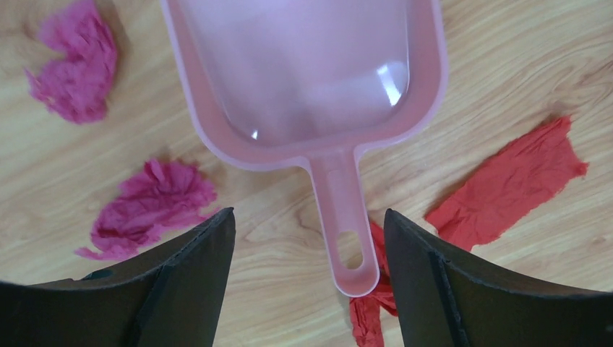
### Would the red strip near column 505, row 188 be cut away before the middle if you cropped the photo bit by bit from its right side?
Yes

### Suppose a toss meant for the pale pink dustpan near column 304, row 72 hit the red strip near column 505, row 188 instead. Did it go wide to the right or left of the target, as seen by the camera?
Right

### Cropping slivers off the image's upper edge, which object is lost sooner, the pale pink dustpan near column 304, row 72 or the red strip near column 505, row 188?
The pale pink dustpan

